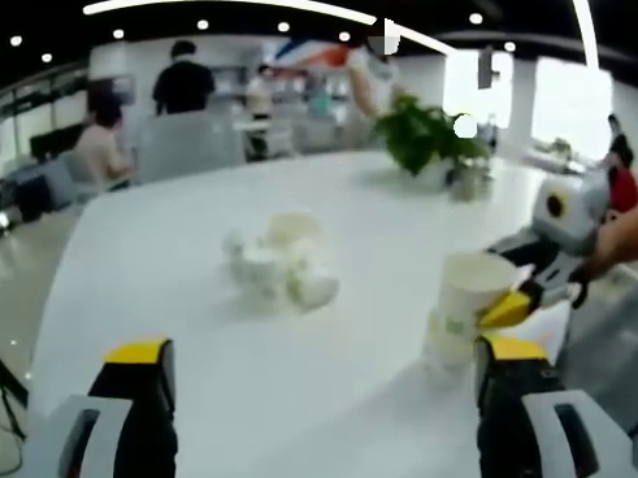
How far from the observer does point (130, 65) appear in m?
3.164

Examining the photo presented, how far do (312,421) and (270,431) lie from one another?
0.139 feet

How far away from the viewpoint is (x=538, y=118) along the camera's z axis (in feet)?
11.827

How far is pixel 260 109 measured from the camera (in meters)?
4.153

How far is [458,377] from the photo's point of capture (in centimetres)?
24.9

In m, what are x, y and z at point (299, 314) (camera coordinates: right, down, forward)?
(-0.026, 0.105, 0.372)

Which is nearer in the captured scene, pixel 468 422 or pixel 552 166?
pixel 468 422

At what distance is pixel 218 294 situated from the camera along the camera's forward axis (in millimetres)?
402

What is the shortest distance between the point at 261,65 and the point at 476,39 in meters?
4.266

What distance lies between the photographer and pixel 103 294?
1.200 ft

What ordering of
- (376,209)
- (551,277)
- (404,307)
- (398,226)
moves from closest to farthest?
(551,277) → (404,307) → (398,226) → (376,209)

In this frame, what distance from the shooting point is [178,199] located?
772 mm

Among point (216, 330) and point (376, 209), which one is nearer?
point (216, 330)

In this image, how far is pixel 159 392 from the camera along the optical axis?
73 mm

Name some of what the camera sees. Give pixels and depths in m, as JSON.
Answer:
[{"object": "loose cups", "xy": [312, 285], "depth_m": 0.366}, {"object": "white table", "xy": [199, 333], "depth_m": 0.328}, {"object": "potted plant", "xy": [426, 138], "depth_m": 0.731}]

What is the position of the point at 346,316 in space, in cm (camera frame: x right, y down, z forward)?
(3.8, 10.7, 37.2)

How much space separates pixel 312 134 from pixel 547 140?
14.616 ft

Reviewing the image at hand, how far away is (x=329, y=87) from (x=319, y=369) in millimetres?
5553
